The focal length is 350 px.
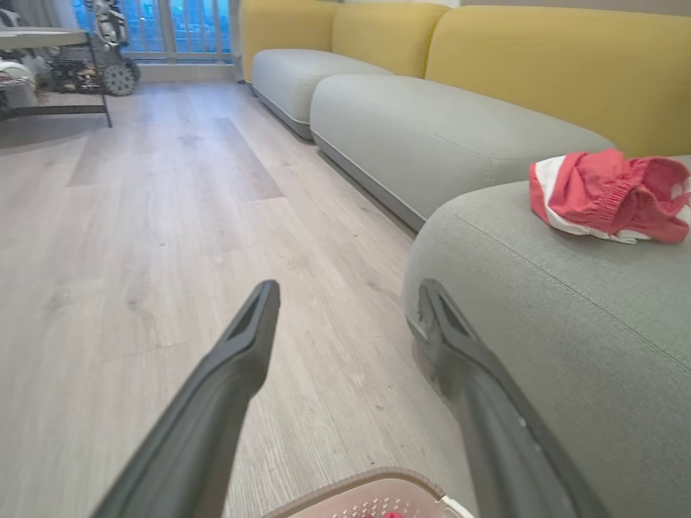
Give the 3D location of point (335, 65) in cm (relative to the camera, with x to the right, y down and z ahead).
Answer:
(-5.4, -101.3, 179.2)

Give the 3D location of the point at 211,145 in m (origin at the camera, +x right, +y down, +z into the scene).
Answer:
(-0.676, -0.571, 1.760)

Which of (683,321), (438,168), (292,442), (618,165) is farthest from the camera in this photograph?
(438,168)

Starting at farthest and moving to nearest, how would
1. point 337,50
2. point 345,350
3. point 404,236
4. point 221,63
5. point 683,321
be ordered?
point 221,63 → point 337,50 → point 404,236 → point 345,350 → point 683,321

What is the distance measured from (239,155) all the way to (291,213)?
24.96 inches

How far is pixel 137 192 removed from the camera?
129.5cm

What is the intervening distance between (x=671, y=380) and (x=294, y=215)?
1.060 meters

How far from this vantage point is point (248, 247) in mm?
1046

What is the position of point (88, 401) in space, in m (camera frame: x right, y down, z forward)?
(-0.453, 0.251, 0.624)

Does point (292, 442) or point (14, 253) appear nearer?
point (292, 442)

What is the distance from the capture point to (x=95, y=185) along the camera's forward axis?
4.294 ft

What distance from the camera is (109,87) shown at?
2516 mm

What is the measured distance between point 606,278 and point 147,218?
1216 millimetres

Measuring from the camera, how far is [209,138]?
185.3 cm

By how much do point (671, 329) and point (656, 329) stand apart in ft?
0.050

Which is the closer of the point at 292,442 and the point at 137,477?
the point at 137,477

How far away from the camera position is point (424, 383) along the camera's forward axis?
2.261ft

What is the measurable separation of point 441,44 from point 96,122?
6.312ft

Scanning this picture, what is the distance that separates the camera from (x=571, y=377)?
38.7 cm

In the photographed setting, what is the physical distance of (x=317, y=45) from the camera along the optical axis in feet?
8.560

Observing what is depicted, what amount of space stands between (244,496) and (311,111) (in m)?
1.554

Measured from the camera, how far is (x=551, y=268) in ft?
1.399

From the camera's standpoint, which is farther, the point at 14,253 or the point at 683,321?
the point at 14,253
